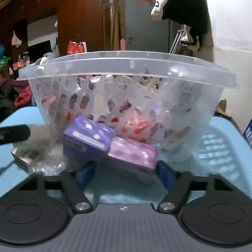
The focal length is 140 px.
- How far into the scene is the purple box seen at 89,137, counting from the camera? [inches] Number only.
= 5.7
- Can you tell how far the blue table seen at 225,155 is from the camera? [inches] Number only.
= 7.5
- From the purple box seen at 89,137, how far is the spot at pixel 202,149? [inches] Number only.
= 6.9
- Give me the depth of the pink box seen at 133,153. [inches] Number only.
= 5.7
- the depth at the spot at pixel 11,117? [inches] Number only.
= 12.1
